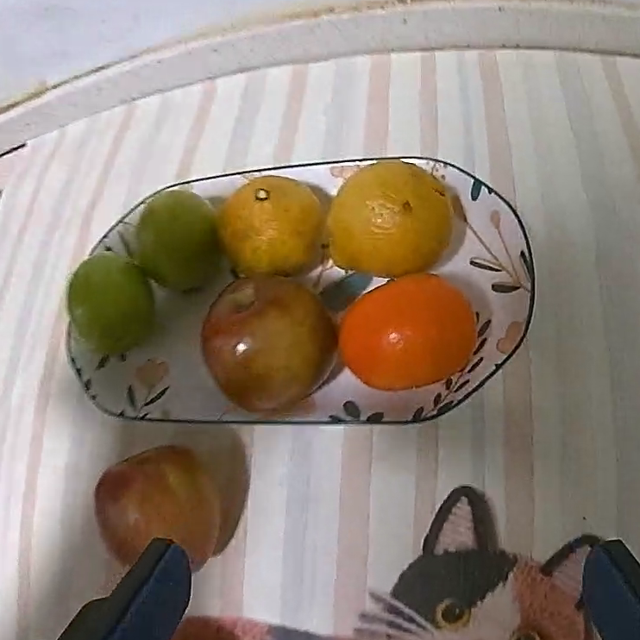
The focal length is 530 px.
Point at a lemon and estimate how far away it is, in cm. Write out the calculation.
Pixel: (390, 216)
Opposite edges: (328, 219), (451, 219)
Size in the image = 451 − 328 = 123 px
Real size ≈ 6.0 cm
Distance = focal length × real size ÷ size in the image = 530 × 6.0 ÷ 123 = 25.9 cm
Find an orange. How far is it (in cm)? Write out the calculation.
Pixel: (410, 332)
Opposite edges: (340, 352), (473, 314)
Size in the image = √((473 − 340)² + (352 − 314)²) = 138 px
Real size ≈ 6.0 cm
Distance = focal length × real size ÷ size in the image = 530 × 6.0 ÷ 138 = 23.0 cm
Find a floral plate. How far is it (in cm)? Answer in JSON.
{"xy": [160, 379], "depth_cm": 29.3}
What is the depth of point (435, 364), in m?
0.223
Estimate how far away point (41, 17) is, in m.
0.281
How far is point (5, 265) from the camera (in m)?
0.360
